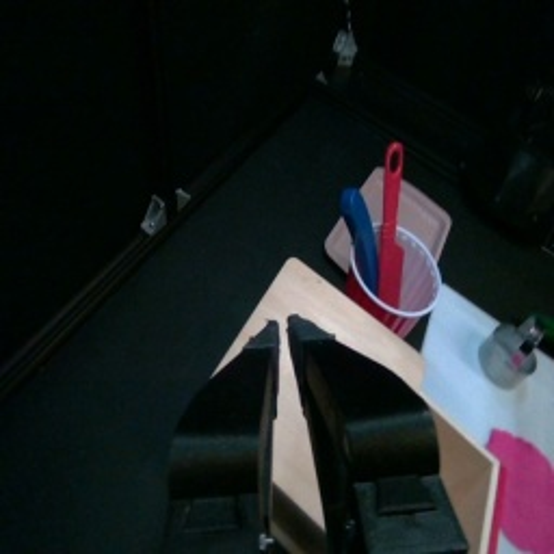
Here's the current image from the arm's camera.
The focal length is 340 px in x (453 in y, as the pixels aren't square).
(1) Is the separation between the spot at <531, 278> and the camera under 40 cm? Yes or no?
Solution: No
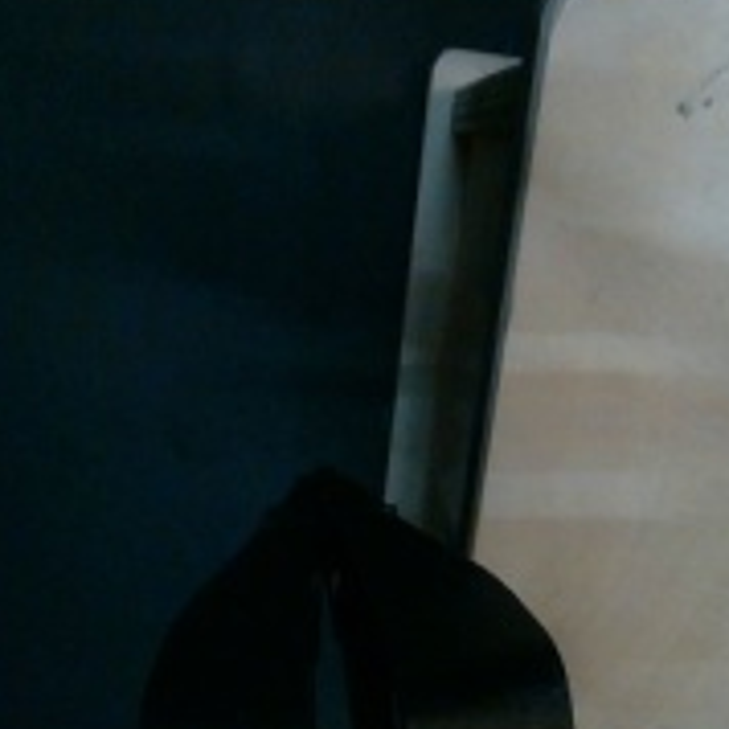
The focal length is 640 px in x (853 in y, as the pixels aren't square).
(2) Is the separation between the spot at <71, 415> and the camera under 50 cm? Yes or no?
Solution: Yes
